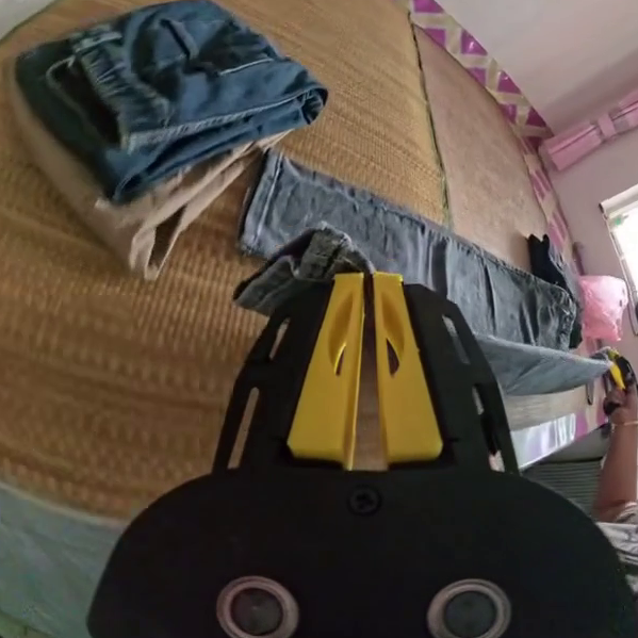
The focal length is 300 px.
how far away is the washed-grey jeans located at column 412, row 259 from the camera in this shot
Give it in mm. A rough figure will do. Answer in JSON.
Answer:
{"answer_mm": 562}
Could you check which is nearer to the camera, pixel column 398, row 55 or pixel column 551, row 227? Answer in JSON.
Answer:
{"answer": "pixel column 398, row 55"}
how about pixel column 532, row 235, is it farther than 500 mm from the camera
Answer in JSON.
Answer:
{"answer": true}
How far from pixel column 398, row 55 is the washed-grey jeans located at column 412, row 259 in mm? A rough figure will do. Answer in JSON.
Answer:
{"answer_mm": 961}
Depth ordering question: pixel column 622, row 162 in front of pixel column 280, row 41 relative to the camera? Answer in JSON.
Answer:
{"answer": false}
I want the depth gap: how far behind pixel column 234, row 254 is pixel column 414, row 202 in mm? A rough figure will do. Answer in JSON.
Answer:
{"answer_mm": 220}
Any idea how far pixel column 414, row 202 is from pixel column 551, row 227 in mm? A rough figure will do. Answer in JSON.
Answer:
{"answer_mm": 1363}
